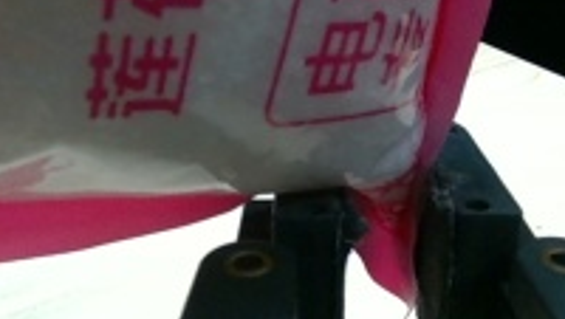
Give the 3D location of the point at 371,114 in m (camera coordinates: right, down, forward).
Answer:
(0.011, -0.006, 0.076)

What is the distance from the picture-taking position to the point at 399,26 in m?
0.069

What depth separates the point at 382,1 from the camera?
0.066 meters

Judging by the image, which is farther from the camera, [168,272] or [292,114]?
[168,272]

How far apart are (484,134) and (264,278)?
0.988 ft

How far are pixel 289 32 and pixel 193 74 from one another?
0.011 meters

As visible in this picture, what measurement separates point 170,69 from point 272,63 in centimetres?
1.1

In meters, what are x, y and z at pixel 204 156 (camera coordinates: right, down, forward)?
(-0.009, 0.000, 0.072)

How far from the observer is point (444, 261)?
0.077 m

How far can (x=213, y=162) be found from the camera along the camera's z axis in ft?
0.241

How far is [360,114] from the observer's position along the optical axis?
75 millimetres

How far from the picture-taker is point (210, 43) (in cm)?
6.2

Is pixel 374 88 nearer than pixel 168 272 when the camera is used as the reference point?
Yes

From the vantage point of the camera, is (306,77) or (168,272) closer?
(306,77)

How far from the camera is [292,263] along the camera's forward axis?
71 millimetres

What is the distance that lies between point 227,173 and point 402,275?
0.113 ft

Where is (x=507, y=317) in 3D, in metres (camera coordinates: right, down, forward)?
(0.028, 0.020, 0.076)

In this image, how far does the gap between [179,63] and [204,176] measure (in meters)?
0.018

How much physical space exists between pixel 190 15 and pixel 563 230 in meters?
0.256

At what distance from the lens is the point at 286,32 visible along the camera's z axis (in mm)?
64

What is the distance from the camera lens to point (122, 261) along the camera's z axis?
213mm
